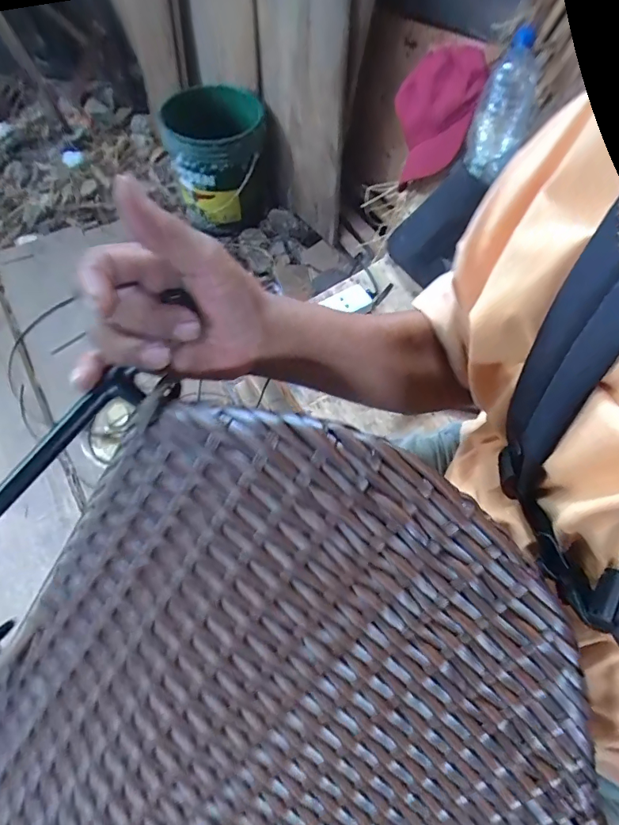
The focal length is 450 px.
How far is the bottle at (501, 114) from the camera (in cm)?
67.3
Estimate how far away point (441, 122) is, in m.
0.74
